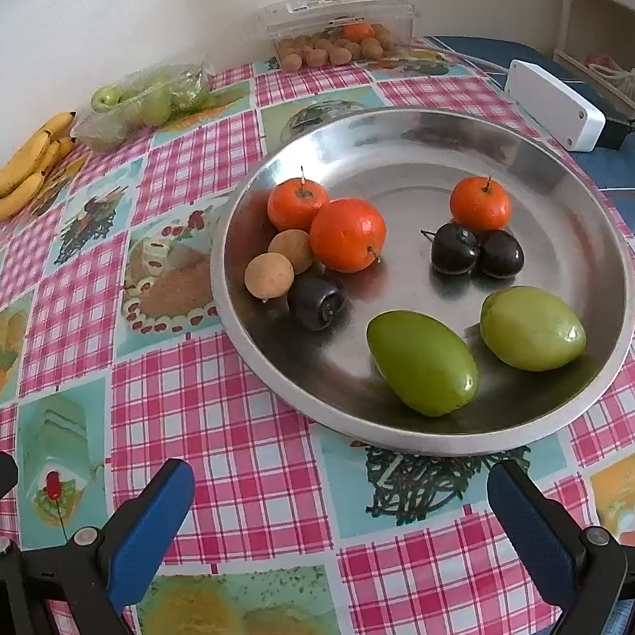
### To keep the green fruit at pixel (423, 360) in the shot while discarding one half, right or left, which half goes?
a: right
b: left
b: left

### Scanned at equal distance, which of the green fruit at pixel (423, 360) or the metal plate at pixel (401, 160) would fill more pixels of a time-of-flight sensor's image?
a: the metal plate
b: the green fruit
a: the metal plate

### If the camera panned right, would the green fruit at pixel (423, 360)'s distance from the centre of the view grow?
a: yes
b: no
b: no

